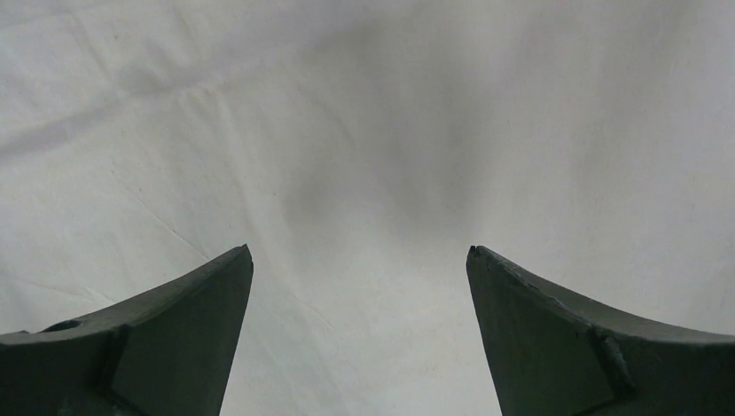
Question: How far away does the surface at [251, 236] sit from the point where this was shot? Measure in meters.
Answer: 0.190 m.

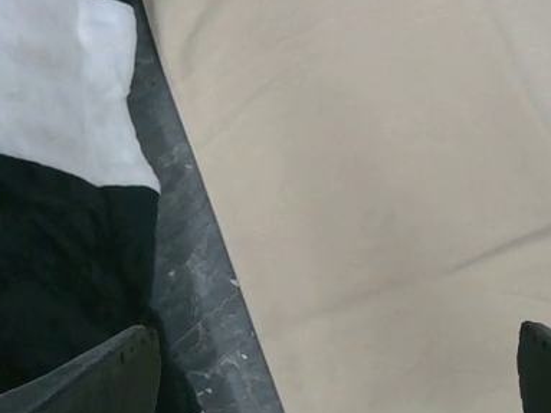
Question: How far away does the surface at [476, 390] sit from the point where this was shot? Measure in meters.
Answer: 0.380 m.

